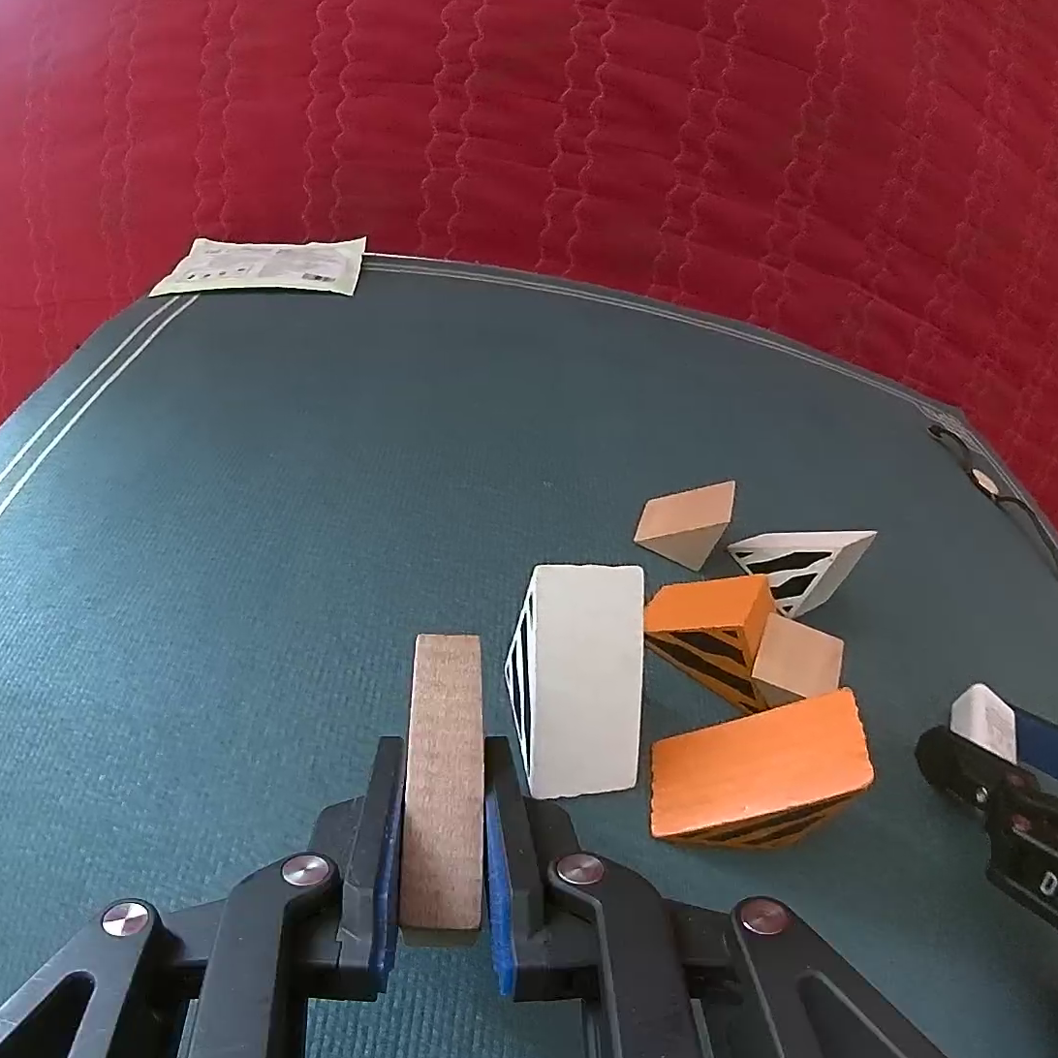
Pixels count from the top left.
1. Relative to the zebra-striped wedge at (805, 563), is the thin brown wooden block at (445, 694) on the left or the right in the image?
Left.
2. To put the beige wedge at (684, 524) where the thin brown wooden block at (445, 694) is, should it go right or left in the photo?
Left.
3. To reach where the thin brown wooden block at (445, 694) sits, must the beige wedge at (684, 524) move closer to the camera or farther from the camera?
Closer.
